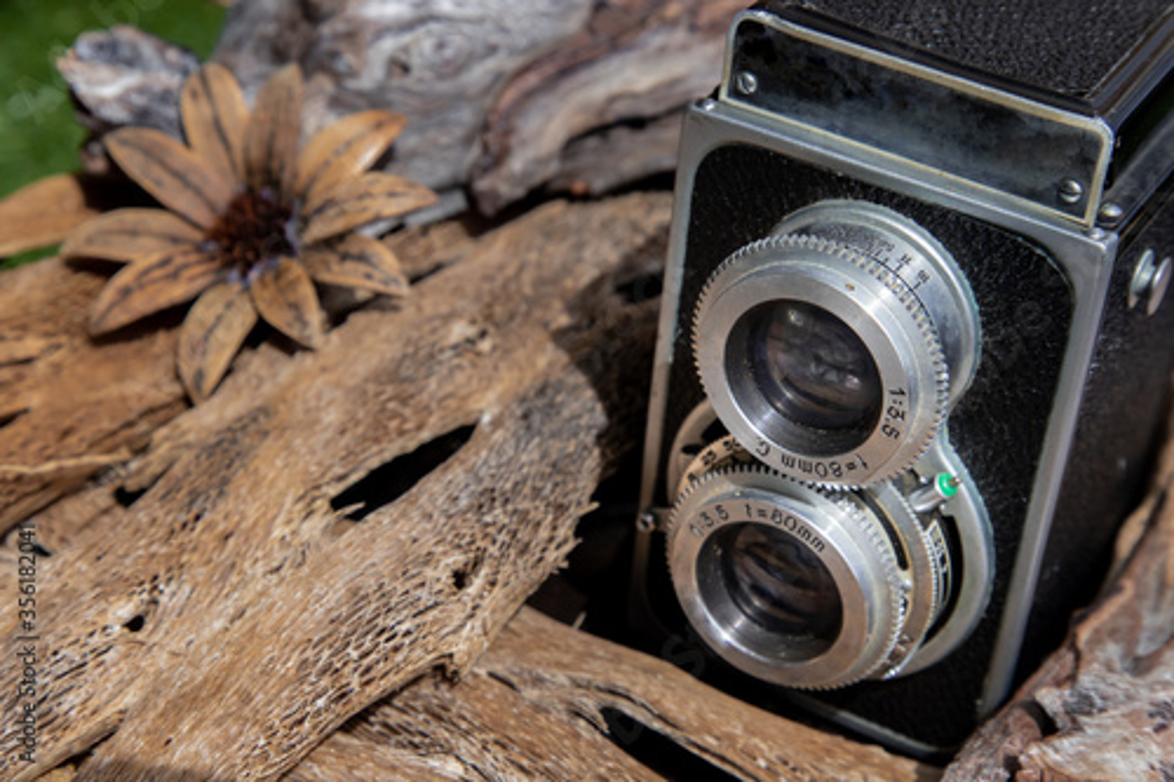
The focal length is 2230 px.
<question>So how far away from us is the camera top lens at (837, 344) in this picture? Use a full sentence.</question>
<answer>Measured from the camera, the camera top lens at (837, 344) is 36.3 cm away.</answer>
<question>the depth at the dried flower? Use a full sentence.</question>
<answer>The range from the camera to the dried flower is 45.2 cm.</answer>
<question>What depth would a depth sensor at the camera report for the point at (388, 548)? Use a full sentence.</question>
<answer>From the viewpoint of this photo, the point at (388, 548) is 39.9 cm away.</answer>
<question>Between the point at (968, 144) and the flower petal at (130, 236), which is nearer the lens? Use a full sentence.</question>
<answer>Depth-wise, of the flower petal at (130, 236) and the point at (968, 144), the nearer is the point at (968, 144).</answer>
<question>distance from the chrome lens ring at (858, 313) to the camera top lens at (837, 344)? Reply in plain English.</question>
<answer>Straight-line distance, the chrome lens ring at (858, 313) to the camera top lens at (837, 344): 1.5 cm.</answer>
<question>Looking at this photo, what's the depth of the chrome lens ring at (858, 313)? Use a full sentence.</question>
<answer>Looking through the camera, the chrome lens ring at (858, 313) is about 34.9 cm away.</answer>
